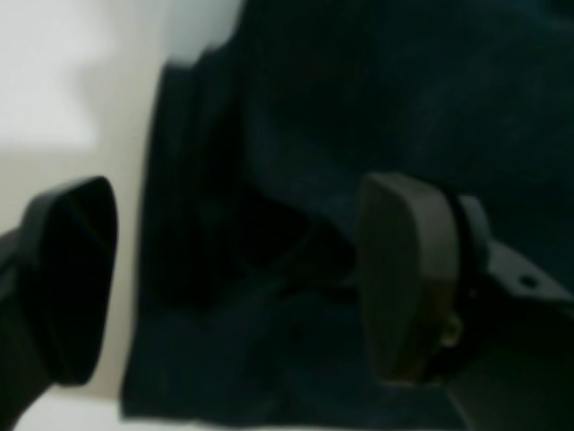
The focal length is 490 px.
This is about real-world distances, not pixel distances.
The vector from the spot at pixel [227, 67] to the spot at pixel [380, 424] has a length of one hundred thirty-six millimetres.
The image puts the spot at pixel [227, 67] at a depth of one hundred fifty-five millimetres.
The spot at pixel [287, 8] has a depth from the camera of one hundred sixty millimetres.
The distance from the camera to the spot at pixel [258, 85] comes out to one hundred fifty-seven millimetres.
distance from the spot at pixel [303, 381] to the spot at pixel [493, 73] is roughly one hundred twenty-five millimetres
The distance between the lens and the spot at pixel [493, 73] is one hundred seventy-four millimetres.
